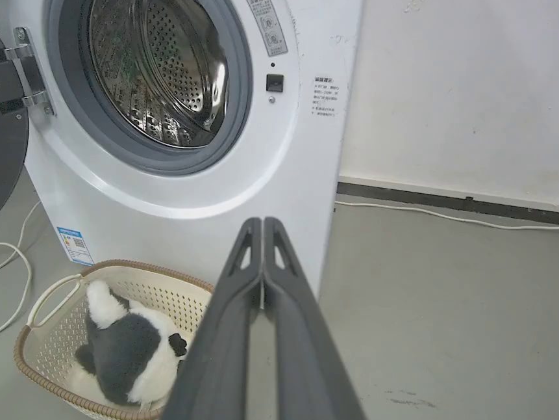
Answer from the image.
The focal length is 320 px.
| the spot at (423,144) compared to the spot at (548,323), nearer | the spot at (548,323) |
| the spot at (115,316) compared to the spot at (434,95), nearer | the spot at (115,316) |
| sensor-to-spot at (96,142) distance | 54.5 centimeters |
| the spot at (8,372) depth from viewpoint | 55.3 centimeters |
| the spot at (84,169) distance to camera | 57.5 centimeters |
